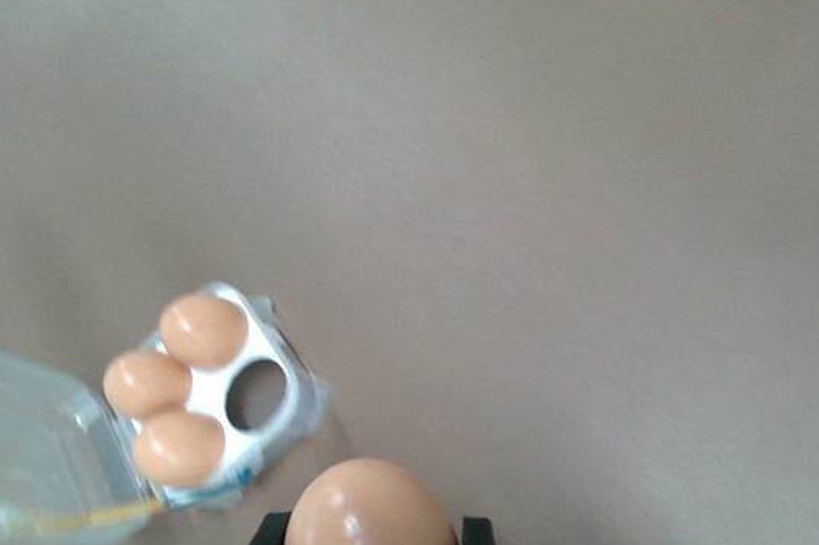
Hey, how wide's the egg near (204, 328)? In cm, please. -> Around 4.4 cm
